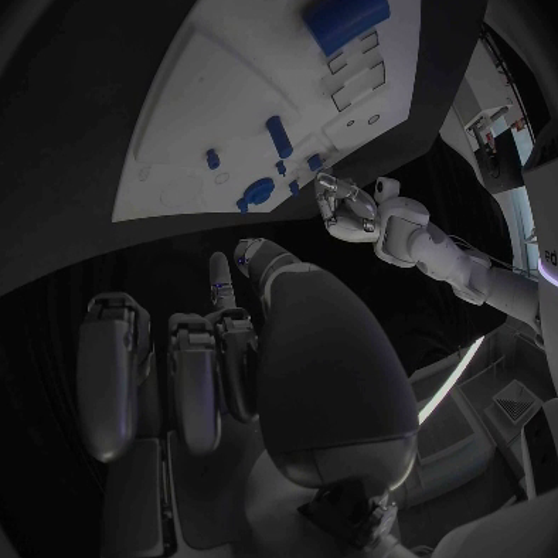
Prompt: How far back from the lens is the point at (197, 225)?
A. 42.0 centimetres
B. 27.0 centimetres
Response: A.

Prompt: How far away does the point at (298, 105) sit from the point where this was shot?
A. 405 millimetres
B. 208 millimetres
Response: B.

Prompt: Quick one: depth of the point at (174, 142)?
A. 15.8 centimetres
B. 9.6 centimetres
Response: A.

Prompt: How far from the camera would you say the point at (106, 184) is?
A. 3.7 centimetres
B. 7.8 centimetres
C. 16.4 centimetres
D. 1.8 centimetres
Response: C.

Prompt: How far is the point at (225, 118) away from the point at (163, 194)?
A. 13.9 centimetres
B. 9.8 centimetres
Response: A.

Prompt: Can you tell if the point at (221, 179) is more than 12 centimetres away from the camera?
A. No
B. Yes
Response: B.

